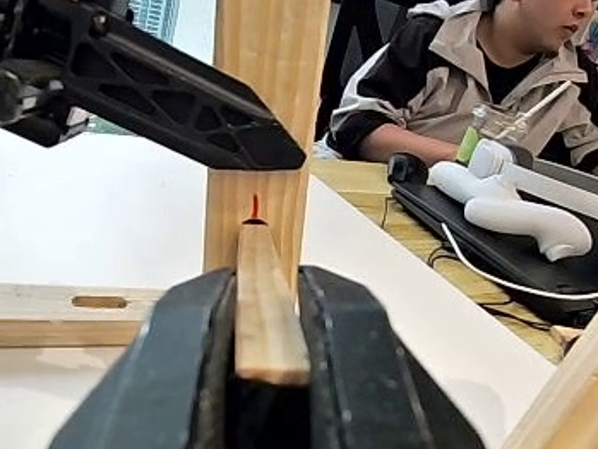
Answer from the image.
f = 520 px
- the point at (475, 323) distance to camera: 454 mm
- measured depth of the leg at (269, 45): 167 mm
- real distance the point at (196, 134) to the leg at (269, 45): 37 mm
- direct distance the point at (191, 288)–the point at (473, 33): 1137 mm
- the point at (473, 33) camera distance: 1088 mm
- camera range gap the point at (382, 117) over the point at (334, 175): 388 mm
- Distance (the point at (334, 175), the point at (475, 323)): 315 mm
